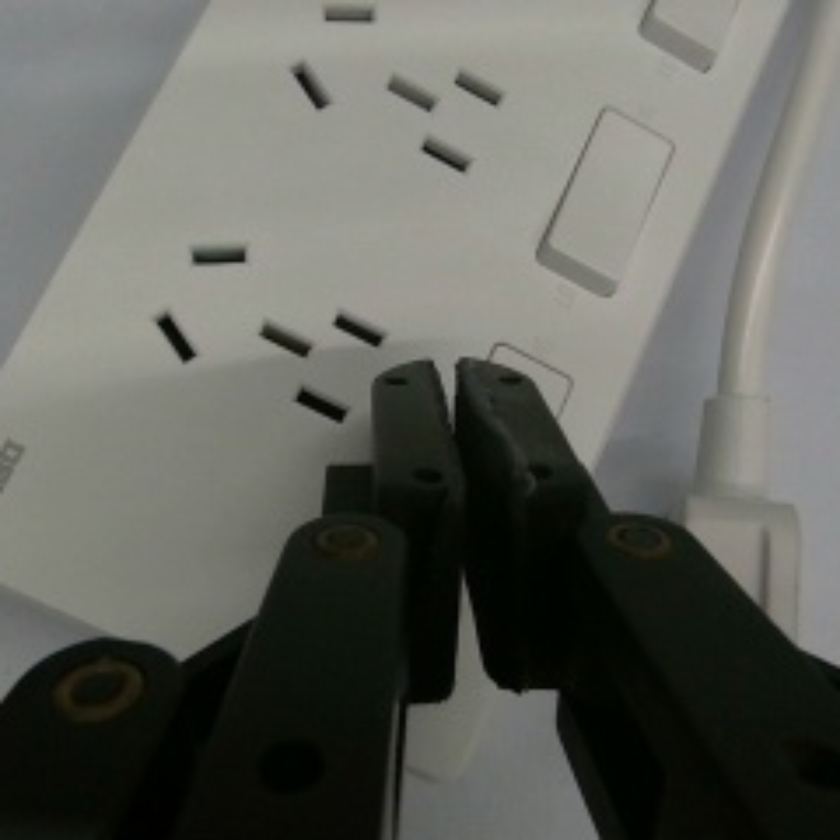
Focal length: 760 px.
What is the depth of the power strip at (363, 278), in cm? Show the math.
True span ~ 8.3 cm
Endpoints: (128, 150), (613, 415)
Span in pixels = sqrt((613 - 128)**2 + (415 - 150)**2) = 553 px
Distance = focal length * true span / span in pixels = 760 * 8.3 / 553 = 11.4 cm
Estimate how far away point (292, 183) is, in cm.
11.4
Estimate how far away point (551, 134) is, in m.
0.122
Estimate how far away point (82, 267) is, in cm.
10.8
